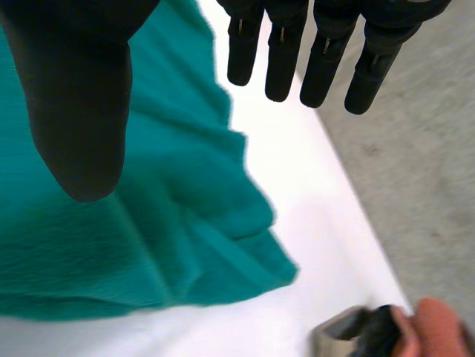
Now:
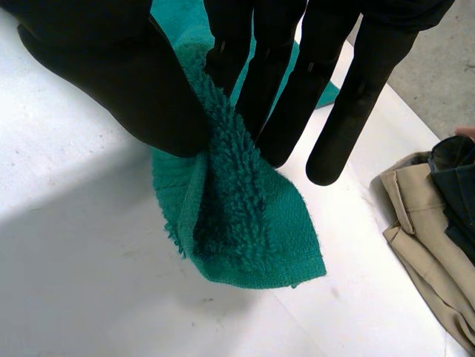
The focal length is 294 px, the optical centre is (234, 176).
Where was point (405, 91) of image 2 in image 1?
[380, 231]
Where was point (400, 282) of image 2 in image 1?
out of view
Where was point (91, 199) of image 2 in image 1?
[81, 334]
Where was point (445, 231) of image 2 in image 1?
out of view
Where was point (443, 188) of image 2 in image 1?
out of view
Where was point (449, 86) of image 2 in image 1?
[416, 243]
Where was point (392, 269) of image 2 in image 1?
out of view
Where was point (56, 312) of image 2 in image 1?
out of view
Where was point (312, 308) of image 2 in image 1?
out of view
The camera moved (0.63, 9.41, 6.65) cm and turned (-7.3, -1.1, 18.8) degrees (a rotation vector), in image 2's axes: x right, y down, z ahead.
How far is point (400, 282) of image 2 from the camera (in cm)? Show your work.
Same point in image 1: out of view, so can't triangulate
Depth by eye ≈ 24.1 cm
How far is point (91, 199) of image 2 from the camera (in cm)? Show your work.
Same point in image 1: (81, 334)
Lens distortion: small
With the camera's turn undone = (81, 334) rotated by (7.3, 1.1, -18.8) degrees = (146, 324)
Disparity in y = 324 - 199 = 125 px
Pixels from centre = 324 - 176 = 148 px
Depth = (focal length × move down - pixels from centre × move ahead) / disparity = (294 × 9.41 - 148 × 6.65) / 125 = (2766.54 - 984.2) / 125 = 1782.34 / 125 = 14.3 cm
